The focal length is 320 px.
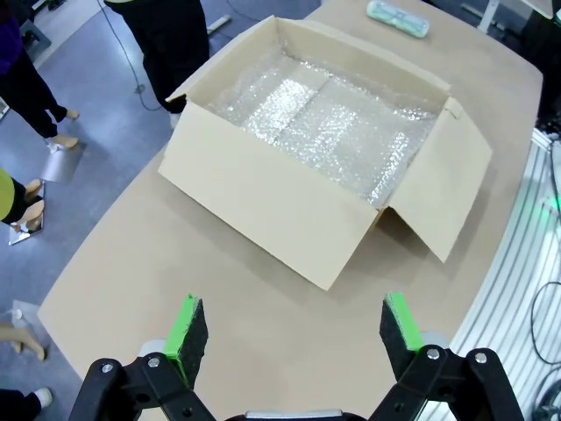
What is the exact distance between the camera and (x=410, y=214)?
1.283ft

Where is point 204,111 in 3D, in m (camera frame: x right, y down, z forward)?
(-0.116, -0.160, 0.464)

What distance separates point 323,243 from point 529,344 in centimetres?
56.8

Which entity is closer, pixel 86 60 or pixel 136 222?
pixel 136 222

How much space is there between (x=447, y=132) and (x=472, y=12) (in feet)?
8.740

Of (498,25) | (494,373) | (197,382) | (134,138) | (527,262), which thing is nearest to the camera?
(494,373)

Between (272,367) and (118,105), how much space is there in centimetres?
195.5

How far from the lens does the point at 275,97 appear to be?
574mm

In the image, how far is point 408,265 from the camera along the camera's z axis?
456 millimetres

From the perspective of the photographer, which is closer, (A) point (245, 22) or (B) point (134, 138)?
(B) point (134, 138)

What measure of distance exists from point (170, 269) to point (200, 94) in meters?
0.298

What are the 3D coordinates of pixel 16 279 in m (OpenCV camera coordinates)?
(-1.570, 0.380, 1.395)

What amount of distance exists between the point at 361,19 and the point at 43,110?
69.02 inches

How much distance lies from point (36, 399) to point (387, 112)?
1.915m

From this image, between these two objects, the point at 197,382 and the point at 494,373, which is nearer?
the point at 494,373

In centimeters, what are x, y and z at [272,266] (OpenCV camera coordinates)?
(-1.2, 7.6, 47.0)

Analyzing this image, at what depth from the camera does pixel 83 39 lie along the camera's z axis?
86.06 inches

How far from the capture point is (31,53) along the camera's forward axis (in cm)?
218.7

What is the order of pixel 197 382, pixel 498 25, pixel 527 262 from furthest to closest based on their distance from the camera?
pixel 498 25 → pixel 527 262 → pixel 197 382

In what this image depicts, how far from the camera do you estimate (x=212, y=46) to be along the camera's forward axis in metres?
1.937

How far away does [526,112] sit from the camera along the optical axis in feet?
1.804

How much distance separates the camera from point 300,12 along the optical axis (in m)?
2.014

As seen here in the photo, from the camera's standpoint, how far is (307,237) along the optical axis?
0.417 meters
